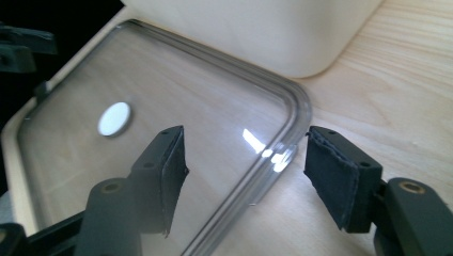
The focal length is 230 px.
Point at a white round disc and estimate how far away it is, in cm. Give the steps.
Pixel: (113, 120)
Opposite edges: (100, 134), (128, 106)
Apparent size = sqrt((128 - 100)^2 + (134 - 106)^2) = 40 px
Physical size ≈ 3.6 cm
Depth = focal length * physical size / apparent size = 230 * 3.6 / 40 = 20.7 cm
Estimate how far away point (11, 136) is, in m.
0.293
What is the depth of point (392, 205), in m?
0.060
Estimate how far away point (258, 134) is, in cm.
15.3
